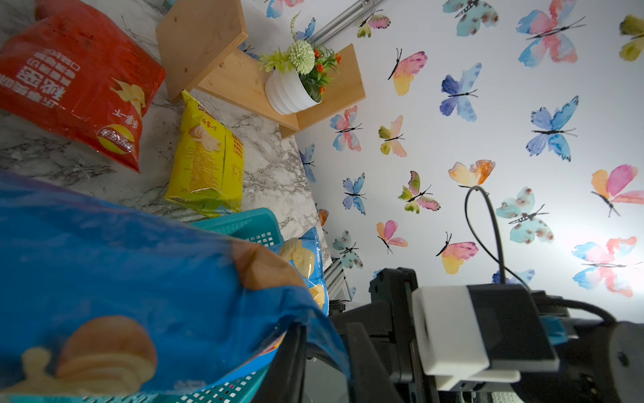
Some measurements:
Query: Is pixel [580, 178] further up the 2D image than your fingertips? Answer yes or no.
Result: Yes
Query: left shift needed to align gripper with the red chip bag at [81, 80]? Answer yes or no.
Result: Yes
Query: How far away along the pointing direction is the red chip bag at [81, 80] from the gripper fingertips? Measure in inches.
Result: 10.0 inches
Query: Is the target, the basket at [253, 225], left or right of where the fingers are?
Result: Left
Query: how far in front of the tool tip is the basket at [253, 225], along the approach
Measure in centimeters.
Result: 33.3 centimeters
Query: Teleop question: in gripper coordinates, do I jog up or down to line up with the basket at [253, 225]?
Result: Down
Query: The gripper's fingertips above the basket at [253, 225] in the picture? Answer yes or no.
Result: No
